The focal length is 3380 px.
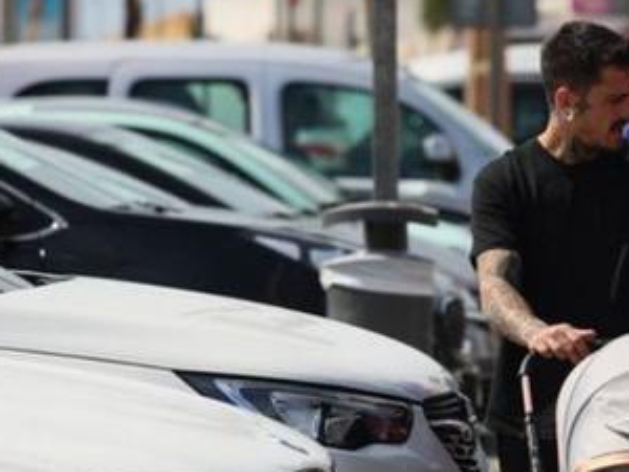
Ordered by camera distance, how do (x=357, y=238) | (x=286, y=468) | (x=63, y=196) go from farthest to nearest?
(x=357, y=238) > (x=63, y=196) > (x=286, y=468)

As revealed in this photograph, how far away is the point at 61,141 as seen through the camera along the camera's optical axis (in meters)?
15.8

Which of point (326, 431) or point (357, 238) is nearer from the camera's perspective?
point (326, 431)

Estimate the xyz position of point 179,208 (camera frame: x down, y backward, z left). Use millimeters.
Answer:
(-102, -12809, 509)

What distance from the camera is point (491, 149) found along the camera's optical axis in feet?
64.9

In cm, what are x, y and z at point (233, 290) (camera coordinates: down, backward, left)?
(20, -1234, 29)

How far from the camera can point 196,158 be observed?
1640 cm

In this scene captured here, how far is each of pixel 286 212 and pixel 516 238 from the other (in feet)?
25.0

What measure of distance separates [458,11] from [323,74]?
71.3 inches

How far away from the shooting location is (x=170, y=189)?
15.1 meters

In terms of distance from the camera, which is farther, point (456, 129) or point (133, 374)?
point (456, 129)

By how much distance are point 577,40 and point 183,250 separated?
4.75m

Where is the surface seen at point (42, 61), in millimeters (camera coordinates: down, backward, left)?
(-1012, -19843, 1577)

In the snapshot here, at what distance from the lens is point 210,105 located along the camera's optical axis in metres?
20.3

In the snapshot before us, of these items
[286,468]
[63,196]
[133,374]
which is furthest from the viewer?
[63,196]

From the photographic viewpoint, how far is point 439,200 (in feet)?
62.2

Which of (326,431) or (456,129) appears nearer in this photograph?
(326,431)

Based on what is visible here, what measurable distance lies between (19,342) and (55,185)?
3647 millimetres

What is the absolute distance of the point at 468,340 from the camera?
51.4 feet

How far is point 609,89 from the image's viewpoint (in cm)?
760

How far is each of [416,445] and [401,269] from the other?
3.55 metres

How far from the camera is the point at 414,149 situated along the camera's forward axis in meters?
20.3

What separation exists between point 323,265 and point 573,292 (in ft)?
14.7
